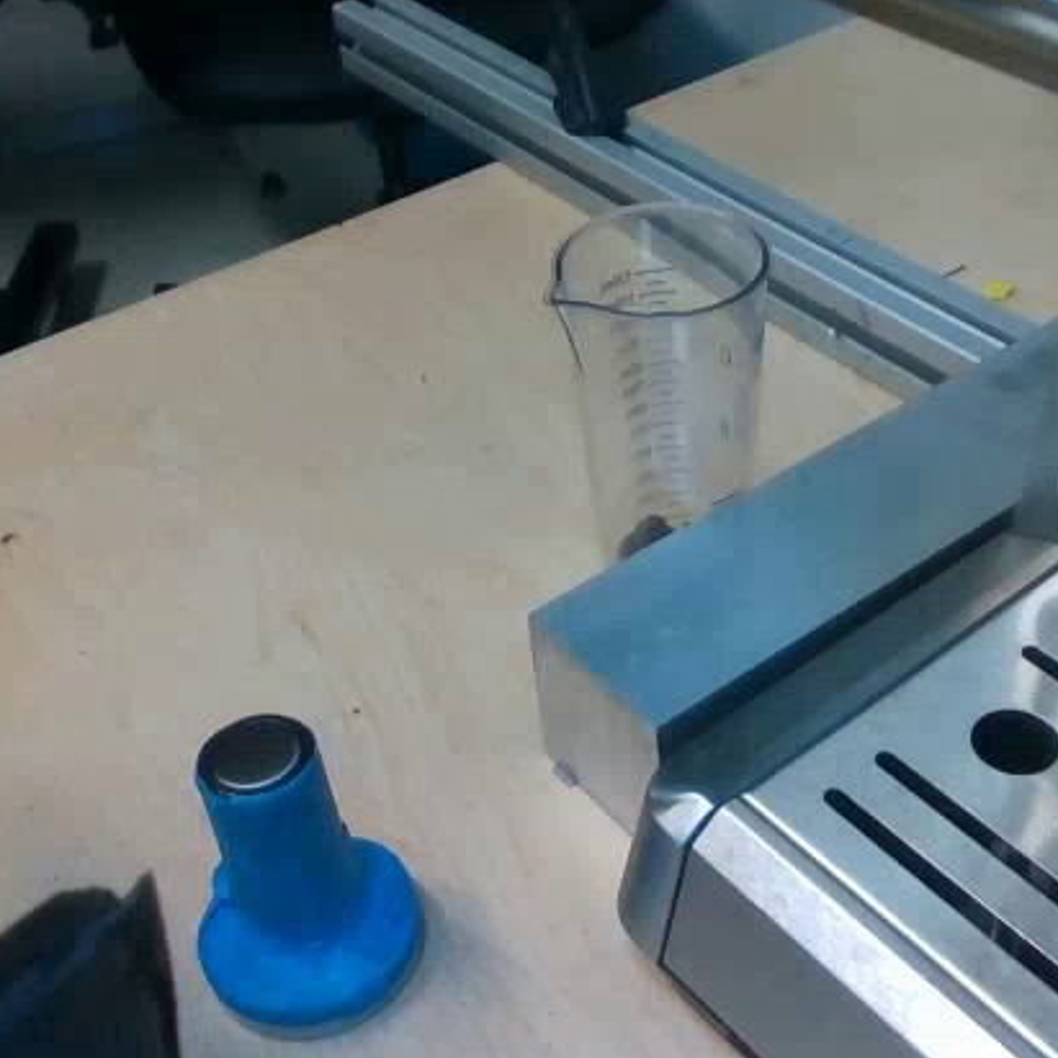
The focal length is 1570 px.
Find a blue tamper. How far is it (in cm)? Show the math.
Position in the image: (297, 879)
Edges: (212, 876), (408, 870)
Apparent size = √((408 − 212)² + (876 − 870)²) = 196 px
Physical size ≈ 4.4 cm
Distance = focal length × physical size ÷ apparent size = 1570 × 4.4 ÷ 196 = 35.2 cm
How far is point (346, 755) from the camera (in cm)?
41.8
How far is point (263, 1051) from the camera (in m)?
0.355
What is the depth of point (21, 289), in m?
1.848
